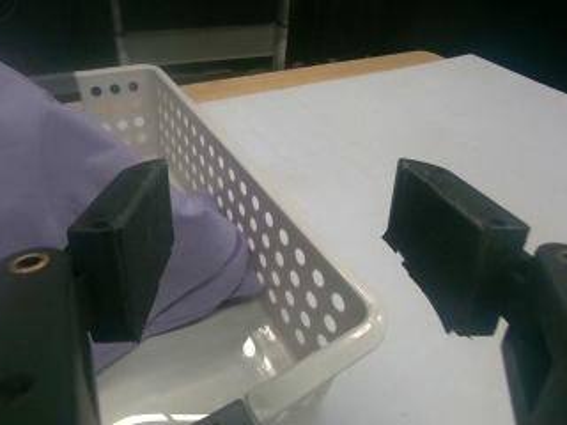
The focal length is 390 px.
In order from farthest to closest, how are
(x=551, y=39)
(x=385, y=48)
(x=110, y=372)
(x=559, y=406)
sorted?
(x=385, y=48) → (x=551, y=39) → (x=110, y=372) → (x=559, y=406)

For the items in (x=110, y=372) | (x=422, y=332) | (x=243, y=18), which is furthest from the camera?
(x=243, y=18)

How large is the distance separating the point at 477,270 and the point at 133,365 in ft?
0.63

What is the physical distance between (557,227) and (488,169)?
0.294ft

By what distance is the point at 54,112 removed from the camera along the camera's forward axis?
0.16 metres

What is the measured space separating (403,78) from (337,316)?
50.4cm

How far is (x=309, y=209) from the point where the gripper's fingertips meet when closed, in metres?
0.22

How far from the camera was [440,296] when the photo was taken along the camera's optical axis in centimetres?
9.1

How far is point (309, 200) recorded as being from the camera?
335 mm

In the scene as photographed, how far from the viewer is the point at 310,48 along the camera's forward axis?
179.2 centimetres

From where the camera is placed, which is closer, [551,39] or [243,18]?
[551,39]

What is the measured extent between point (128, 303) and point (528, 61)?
2.867 ft

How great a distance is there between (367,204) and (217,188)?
144 millimetres

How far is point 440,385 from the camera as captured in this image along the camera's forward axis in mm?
223

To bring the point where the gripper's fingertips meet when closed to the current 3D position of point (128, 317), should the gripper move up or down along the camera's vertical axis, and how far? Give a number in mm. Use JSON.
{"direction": "down", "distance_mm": 26}

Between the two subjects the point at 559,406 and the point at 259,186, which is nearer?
the point at 559,406

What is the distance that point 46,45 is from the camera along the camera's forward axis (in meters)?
1.15

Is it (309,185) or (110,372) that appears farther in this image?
(309,185)

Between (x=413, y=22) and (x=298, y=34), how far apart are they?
762mm

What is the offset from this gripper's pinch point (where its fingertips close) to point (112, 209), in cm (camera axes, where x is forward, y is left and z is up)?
(-3.0, 3.4, -0.4)

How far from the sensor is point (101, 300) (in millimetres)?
74

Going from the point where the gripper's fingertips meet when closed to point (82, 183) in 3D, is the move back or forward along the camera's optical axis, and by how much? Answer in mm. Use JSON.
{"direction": "forward", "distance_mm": 65}

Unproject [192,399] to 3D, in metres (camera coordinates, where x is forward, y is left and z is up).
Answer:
(0.199, 0.048, -0.098)

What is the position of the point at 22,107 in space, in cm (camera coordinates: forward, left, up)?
(15.7, 11.1, 4.5)

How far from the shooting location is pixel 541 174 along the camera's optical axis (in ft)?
1.35

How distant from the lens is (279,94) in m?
0.50

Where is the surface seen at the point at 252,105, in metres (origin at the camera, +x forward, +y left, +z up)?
(0.468, 0.038, 0.131)
